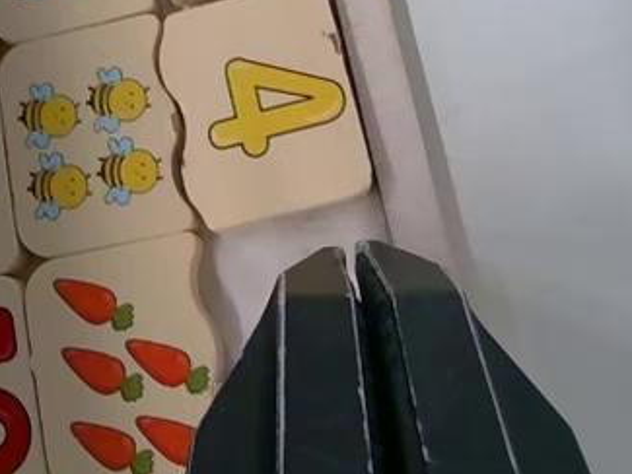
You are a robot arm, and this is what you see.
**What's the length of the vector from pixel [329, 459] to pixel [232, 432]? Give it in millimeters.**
About 10 mm apart.

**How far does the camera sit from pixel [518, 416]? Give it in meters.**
Pixel [518, 416] sits about 0.07 m away.

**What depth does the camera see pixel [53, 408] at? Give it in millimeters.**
I'd estimate 112 mm.

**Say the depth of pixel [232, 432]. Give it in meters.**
0.07 m or so.

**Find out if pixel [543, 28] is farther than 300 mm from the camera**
no

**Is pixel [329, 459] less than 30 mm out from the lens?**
no

